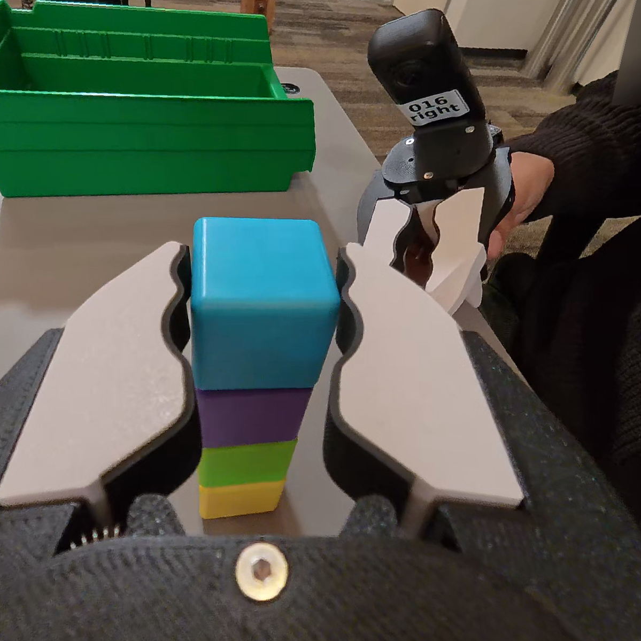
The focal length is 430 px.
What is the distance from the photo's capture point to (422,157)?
0.292 meters

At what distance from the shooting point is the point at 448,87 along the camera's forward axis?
25.9 centimetres

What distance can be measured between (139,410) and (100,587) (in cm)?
2.8

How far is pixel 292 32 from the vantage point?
106.70 inches

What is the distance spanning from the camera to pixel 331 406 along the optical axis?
7.8cm

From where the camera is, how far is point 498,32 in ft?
9.358

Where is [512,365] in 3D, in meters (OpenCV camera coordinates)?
(0.136, 0.029, 0.337)

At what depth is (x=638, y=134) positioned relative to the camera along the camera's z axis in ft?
1.240

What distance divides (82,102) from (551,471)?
0.359 m

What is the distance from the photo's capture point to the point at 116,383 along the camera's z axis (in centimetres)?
7.6

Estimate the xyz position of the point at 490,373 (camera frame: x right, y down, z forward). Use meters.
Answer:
(0.031, 0.009, 0.087)

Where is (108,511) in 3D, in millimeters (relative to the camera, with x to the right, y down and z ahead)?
(-32, 28, 64)

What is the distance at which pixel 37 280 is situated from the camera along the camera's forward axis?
0.300 m

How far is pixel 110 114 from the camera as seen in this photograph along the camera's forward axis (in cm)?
30.5

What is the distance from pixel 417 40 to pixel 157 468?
247 millimetres
